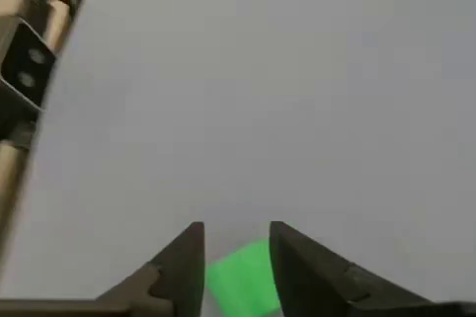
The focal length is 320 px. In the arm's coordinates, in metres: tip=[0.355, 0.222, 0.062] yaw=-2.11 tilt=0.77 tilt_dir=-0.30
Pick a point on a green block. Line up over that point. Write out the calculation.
Green block: pixel (240, 280)
Spot straight below the gripper: (251, 255)
Offset right in the image ≈ -0.005 m
Offset up in the image ≈ -0.013 m
Image right, in the arm's axes = (cos(yaw), sin(yaw)) = (cos(-2.11), sin(-2.11)) = (-0.513, -0.858)
Image up, in the arm's axes = (-sin(yaw), cos(yaw)) = (0.858, -0.513)
Move = offset right × image right + offset up × image up = -0.005 × (-0.513, -0.858) + (-0.013) × (0.858, -0.513) = (-0.009, 0.011) m
Goal = tip + move = (0.355, 0.222) + (-0.009, 0.011) = (0.346, 0.233) m
Distance to move = √((-0.009)² + 0.011²) = 0.014 m
Lined up before the move (within 0.02 m)? 0.014 < 0.02, so yes
